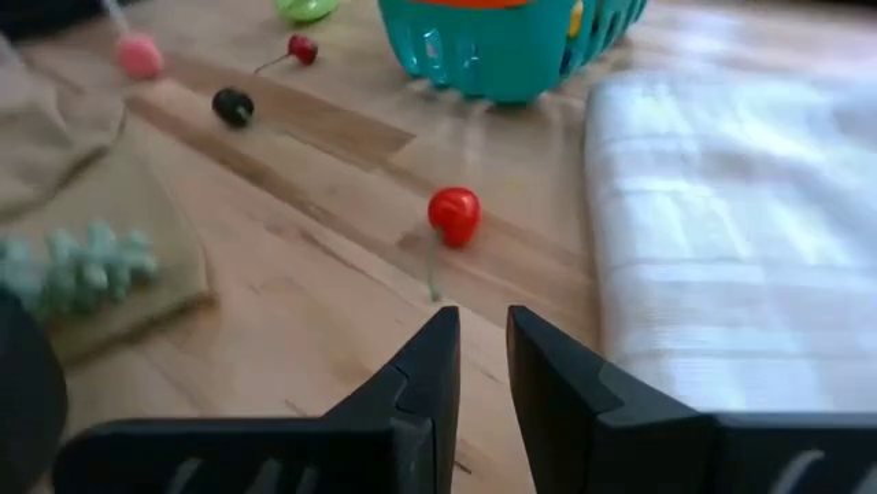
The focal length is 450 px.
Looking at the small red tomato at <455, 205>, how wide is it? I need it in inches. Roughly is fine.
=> 1 inch
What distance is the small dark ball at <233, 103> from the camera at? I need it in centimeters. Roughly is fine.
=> 29 centimeters
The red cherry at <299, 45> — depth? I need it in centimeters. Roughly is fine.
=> 35 centimeters
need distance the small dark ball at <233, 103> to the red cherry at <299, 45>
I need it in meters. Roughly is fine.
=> 0.09 meters
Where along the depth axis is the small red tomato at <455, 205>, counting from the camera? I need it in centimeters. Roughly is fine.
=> 20 centimeters
